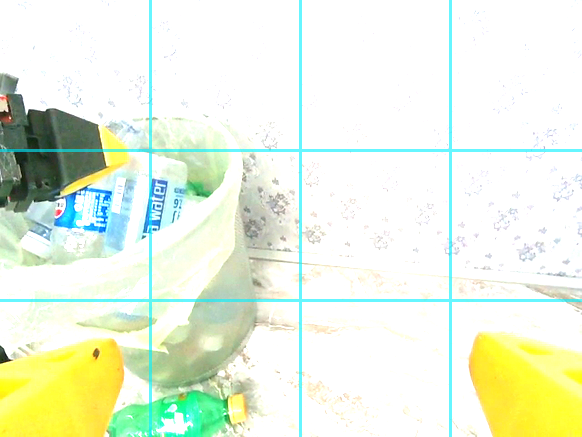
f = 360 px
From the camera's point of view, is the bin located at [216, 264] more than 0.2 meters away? Yes.
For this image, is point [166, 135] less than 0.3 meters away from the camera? No.
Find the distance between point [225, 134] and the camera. Approximately 0.402 meters.
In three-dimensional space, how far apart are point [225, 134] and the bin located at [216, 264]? Approximately 0.154 meters.
